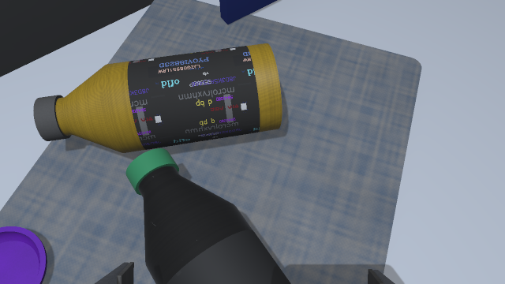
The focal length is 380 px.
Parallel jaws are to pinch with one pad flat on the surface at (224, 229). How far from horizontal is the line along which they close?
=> 63 degrees
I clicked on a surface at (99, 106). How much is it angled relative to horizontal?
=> 42 degrees
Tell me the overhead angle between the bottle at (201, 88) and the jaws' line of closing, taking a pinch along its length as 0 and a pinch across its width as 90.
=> 12 degrees
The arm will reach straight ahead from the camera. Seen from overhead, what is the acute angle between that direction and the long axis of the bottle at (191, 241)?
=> 36 degrees
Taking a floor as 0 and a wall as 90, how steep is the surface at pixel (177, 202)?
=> 25 degrees
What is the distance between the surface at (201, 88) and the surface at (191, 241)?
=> 0.097 m
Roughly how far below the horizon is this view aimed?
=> 60 degrees
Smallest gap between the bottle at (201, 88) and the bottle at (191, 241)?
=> 0.009 m
